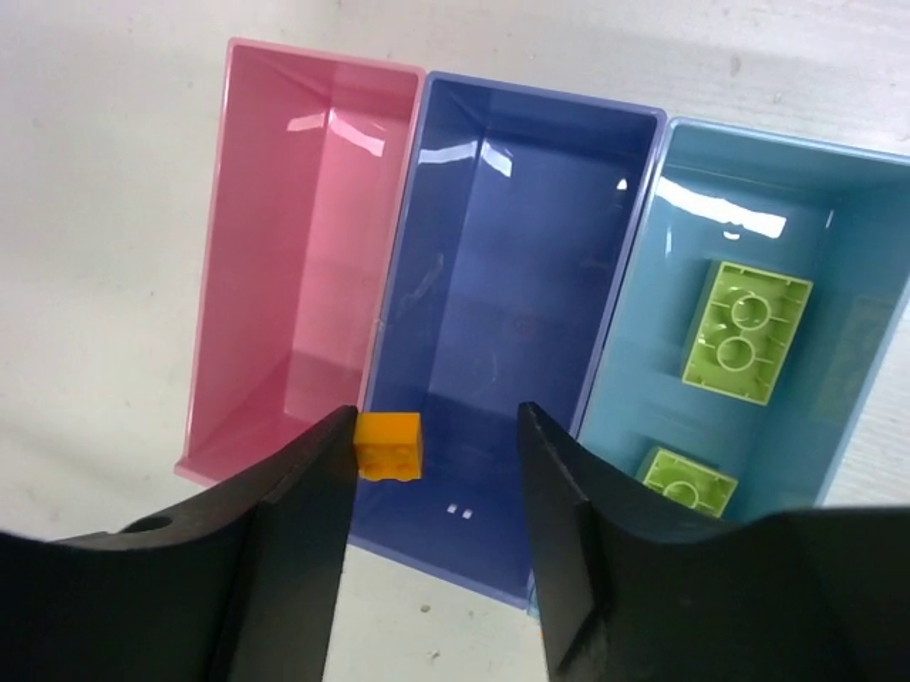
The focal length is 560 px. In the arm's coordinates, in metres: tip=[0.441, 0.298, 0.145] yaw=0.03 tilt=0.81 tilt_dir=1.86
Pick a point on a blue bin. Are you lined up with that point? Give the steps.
Blue bin: at (529, 178)
Going straight down, the gripper lands at: (438, 417)
Error right in the picture ≈ 0.008 m
Error up in the picture ≈ 0.081 m
Picture right, in the arm's axes = (cos(yaw), sin(yaw)) = (cos(0.03), sin(0.03)) = (1.000, 0.030)
Picture up, in the arm's axes = (-sin(yaw), cos(yaw)) = (-0.030, 1.000)
Move = error right * picture right + error up * picture up = 0.008 * (1.000, 0.030) + 0.081 * (-0.030, 1.000) = (0.006, 0.081) m
Goal = tip + move = (0.441, 0.298) + (0.006, 0.081) = (0.447, 0.379) m
Distance to move = sqrt(0.006^2 + 0.081^2) = 0.081 m
Lined up (within 0.02 m)? 0.081 >= 0.02, so no
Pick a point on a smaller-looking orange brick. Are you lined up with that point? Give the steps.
Smaller-looking orange brick: at (387, 436)
Going straight down, the gripper lands at: (438, 417)
Error right in the picture ≈ -0.007 m
Error up in the picture ≈ -0.001 m
Picture right, in the arm's axes = (cos(yaw), sin(yaw)) = (cos(0.03), sin(0.03)) = (1.000, 0.030)
Picture up, in the arm's axes = (-sin(yaw), cos(yaw)) = (-0.030, 1.000)
Move = error right * picture right + error up * picture up = -0.007 * (1.000, 0.030) + (-0.001) * (-0.030, 1.000) = (-0.007, -0.001) m
Goal = tip + move = (0.441, 0.298) + (-0.007, -0.001) = (0.434, 0.297) m
Distance to move = sqrt((-0.007)^2 + (-0.001)^2) = 0.007 m
Lined up (within 0.02 m)? 0.007 < 0.02, so yes
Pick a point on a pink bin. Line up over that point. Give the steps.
Pink bin: at (317, 127)
Going straight down, the gripper lands at: (438, 417)
Error right in the picture ≈ -0.086 m
Error up in the picture ≈ 0.108 m
Picture right, in the arm's axes = (cos(yaw), sin(yaw)) = (cos(0.03), sin(0.03)) = (1.000, 0.030)
Picture up, in the arm's axes = (-sin(yaw), cos(yaw)) = (-0.030, 1.000)
Move = error right * picture right + error up * picture up = -0.086 * (1.000, 0.030) + 0.108 * (-0.030, 1.000) = (-0.089, 0.105) m
Goal = tip + move = (0.441, 0.298) + (-0.089, 0.105) = (0.352, 0.403) m
Distance to move = sqrt((-0.089)^2 + 0.105^2) = 0.138 m
Already lined up (within 0.02 m)? 0.138 >= 0.02, so no
